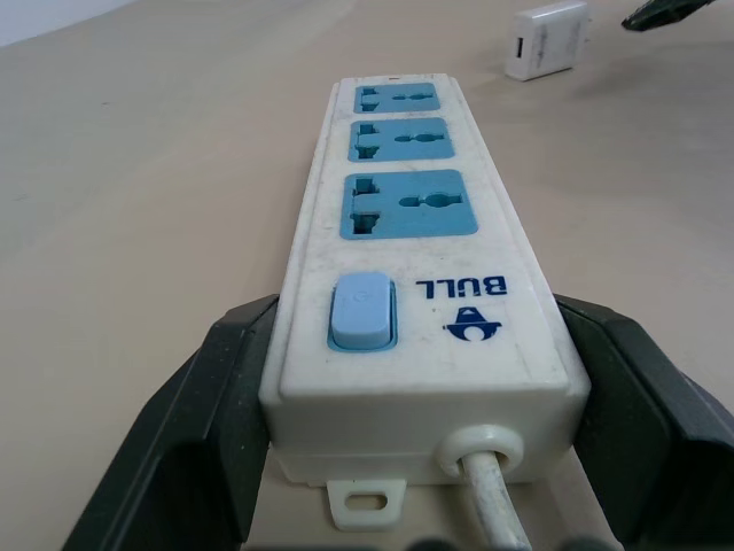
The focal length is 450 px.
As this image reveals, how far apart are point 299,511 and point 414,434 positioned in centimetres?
3.4

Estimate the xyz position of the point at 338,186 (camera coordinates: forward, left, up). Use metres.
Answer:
(0.129, 0.008, 0.026)

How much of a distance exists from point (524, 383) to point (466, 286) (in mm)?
25

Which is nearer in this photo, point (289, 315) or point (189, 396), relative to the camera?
point (189, 396)

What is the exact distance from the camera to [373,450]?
85 mm

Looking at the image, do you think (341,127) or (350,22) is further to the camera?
(350,22)

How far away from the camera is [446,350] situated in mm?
79

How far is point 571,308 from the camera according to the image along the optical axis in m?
0.09

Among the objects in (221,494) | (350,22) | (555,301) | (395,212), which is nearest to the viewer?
(221,494)

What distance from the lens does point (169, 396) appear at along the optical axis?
65 millimetres

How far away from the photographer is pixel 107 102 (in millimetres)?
306

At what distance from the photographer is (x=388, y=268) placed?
3.87 inches

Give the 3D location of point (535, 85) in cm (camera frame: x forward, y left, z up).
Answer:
(27.1, -10.2, 11.6)

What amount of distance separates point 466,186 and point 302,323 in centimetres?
6.5

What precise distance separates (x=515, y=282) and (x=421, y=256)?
0.068 feet

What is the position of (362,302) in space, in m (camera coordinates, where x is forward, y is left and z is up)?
(0.085, 0.001, -0.005)

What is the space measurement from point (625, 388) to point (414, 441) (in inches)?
1.43

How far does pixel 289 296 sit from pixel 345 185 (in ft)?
0.15

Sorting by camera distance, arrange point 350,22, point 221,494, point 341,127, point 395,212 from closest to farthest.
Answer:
point 221,494
point 395,212
point 341,127
point 350,22

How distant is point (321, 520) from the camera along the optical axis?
9.4cm

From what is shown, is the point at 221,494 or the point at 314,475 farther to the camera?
the point at 314,475

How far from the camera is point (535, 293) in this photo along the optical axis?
0.09 metres

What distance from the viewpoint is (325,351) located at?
3.17 inches
